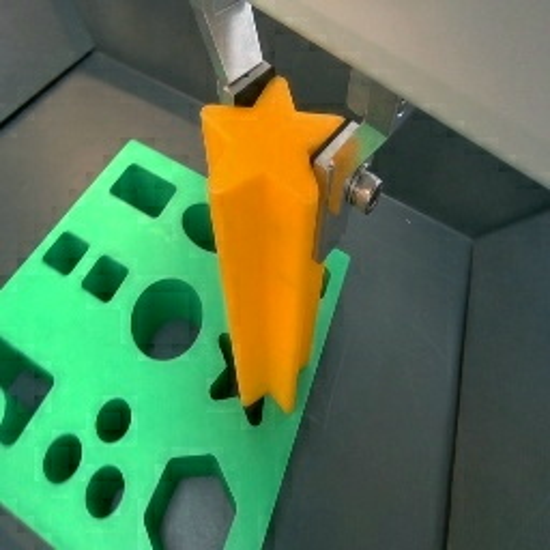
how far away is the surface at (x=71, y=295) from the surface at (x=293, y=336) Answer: 0.188 m
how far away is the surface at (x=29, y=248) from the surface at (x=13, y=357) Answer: 0.104 m
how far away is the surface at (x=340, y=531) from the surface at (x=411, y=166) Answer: 0.287 m
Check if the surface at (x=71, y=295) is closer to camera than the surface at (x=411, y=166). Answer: yes
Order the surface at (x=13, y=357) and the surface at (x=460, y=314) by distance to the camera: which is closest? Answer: the surface at (x=13, y=357)
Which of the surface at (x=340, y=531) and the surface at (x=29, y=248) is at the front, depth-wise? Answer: the surface at (x=340, y=531)
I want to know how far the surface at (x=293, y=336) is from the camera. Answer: 0.157 m
